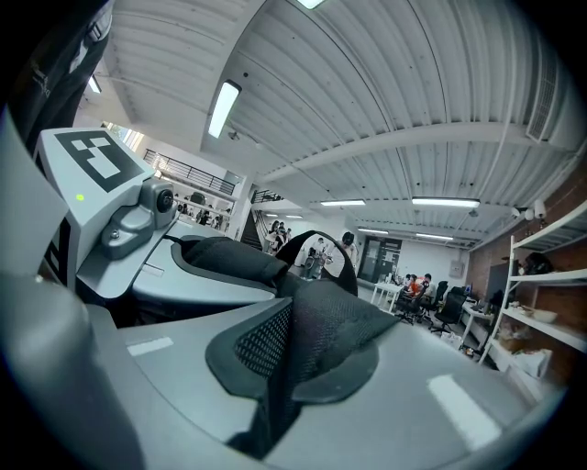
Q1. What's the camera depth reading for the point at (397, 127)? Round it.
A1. ~128 centimetres

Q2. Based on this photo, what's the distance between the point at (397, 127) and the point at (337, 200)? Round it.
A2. ~221 centimetres

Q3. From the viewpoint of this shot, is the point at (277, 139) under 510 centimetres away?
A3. yes

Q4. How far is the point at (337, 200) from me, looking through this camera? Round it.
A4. ~340 centimetres

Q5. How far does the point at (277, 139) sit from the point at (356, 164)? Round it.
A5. ~156 centimetres

